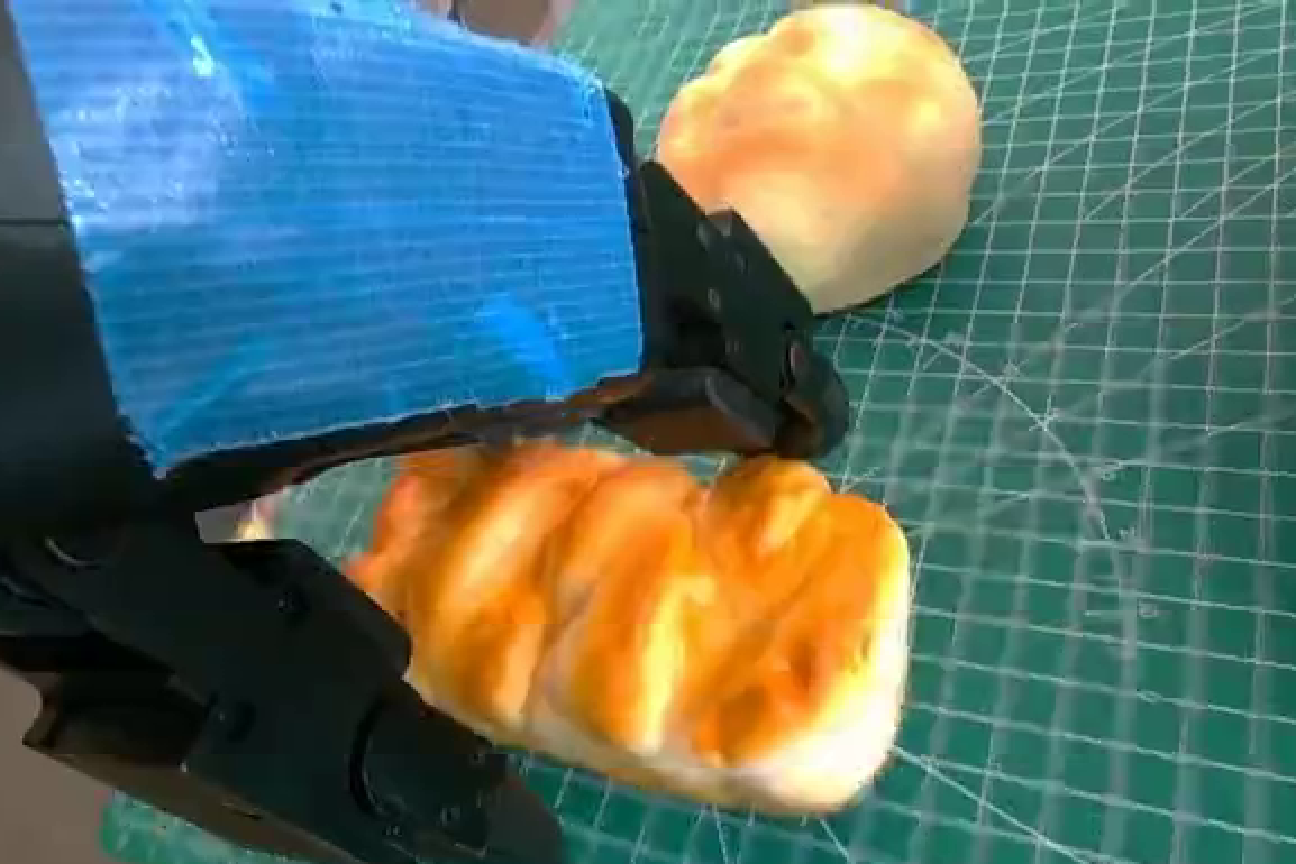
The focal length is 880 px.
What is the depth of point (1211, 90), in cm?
21.3
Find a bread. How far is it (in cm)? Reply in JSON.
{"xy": [829, 124], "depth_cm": 18.6}
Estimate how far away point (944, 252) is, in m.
0.21
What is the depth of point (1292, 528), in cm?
15.5
